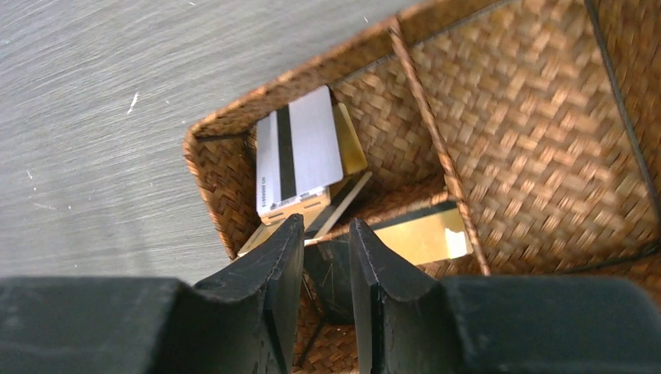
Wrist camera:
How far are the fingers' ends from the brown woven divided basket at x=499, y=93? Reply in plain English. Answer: 16.2 cm in a straight line.
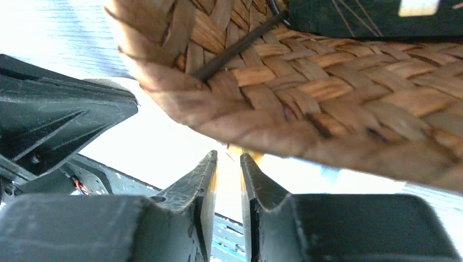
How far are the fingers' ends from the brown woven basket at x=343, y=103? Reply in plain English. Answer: 10.9 cm in a straight line.
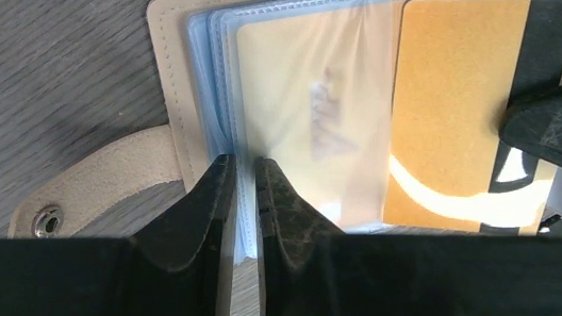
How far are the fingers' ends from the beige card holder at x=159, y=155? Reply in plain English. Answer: 2.7 cm in a straight line.
